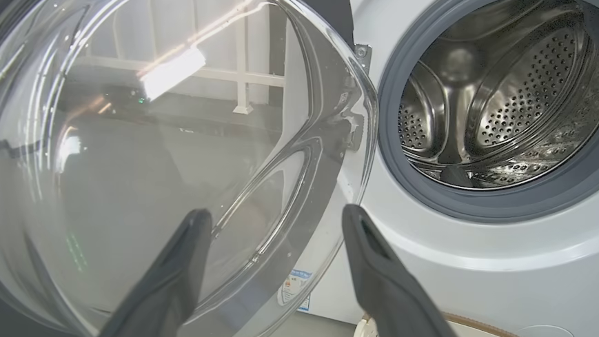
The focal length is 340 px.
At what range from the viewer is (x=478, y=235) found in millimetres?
500

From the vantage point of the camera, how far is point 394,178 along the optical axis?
18.27 inches

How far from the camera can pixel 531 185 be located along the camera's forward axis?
1.535ft

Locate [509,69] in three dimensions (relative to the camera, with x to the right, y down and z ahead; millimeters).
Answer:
(377, -179, 620)

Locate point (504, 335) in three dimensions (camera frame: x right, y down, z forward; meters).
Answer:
(0.297, 0.242, 0.511)

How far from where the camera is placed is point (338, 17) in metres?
0.285

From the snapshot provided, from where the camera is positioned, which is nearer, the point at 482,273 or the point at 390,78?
the point at 390,78

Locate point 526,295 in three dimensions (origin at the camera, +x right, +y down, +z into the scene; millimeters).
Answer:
(333, 186, 514)

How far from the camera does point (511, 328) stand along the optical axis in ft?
1.816

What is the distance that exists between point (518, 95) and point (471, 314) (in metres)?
0.396

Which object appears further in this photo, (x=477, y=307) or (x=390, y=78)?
(x=477, y=307)

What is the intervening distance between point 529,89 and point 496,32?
0.403ft

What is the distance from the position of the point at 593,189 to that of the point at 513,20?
307 millimetres

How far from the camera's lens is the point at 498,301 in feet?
1.744

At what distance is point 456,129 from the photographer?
2.297 feet

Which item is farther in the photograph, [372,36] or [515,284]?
[515,284]

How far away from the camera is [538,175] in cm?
46.7

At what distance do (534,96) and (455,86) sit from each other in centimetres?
13.4

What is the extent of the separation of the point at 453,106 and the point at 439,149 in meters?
0.092

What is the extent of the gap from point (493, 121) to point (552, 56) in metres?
0.144

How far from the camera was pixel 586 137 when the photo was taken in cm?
42.2
